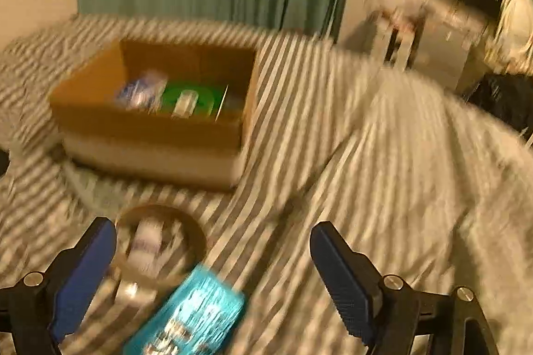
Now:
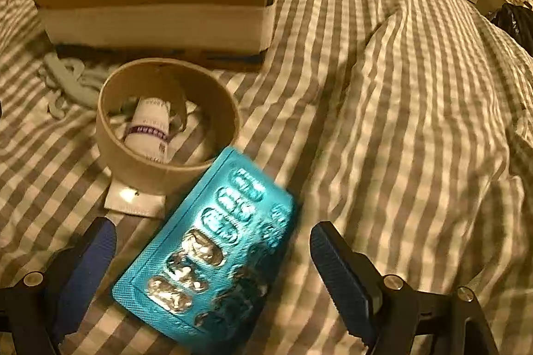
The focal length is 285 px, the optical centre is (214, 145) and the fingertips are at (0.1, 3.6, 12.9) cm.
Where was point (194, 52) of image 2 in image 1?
[182, 181]
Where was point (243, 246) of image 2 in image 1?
[204, 329]
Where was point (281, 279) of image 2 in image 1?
[229, 351]
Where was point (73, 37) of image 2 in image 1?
[86, 154]
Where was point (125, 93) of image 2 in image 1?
[128, 220]
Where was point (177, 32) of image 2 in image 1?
[169, 166]
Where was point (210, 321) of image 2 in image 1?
out of view
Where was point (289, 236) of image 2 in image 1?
[237, 325]
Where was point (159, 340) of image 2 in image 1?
out of view
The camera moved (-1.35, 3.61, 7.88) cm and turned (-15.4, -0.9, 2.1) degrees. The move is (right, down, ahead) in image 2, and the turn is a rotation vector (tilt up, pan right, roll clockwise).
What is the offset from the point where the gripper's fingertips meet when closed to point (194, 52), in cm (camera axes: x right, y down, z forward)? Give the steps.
Same point in image 1: (182, 181)
Lens distortion: too large to triangulate
Depth ≈ 23.2 cm
Right of the camera ≈ -1.7 cm
Down from the camera ≈ -7.9 cm
From the fingertips = (right, down, depth) − fingertips = (-1.7, -7.9, 23.2) − (0.1, 3.6, 12.9) = (-1.8, -11.5, 10.3) cm
Is that point where the fingertips would close? no
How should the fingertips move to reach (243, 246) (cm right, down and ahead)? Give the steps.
Same point in image 1: (204, 329)
Lens distortion: significant, but it mostly cancels in the depth
Corrected for the turn = (204, 329) rotated by (15.4, 0.9, -2.1) degrees = (214, 235)
Disparity in x = 214 − 243 = -29 px
Pixels from centre = 214 − 214 = 0 px
Depth = (focal length × move right − pixels from centre × move ahead) / disparity = (285 × (-1.35) − 0 × 7.88) / (-29) = (-384.75 − 0) / (-29) = -384.75 / (-29) = 13.3 cm
Right of the camera ≈ 1.4 cm
Down from the camera ≈ 4.9 cm
From the fingertips = (right, down, depth) − fingertips = (1.4, 4.9, 13.3) − (0.1, 3.6, 12.9) = (1.3, 1.3, 0.4) cm
Is that point where the fingertips would close? maybe
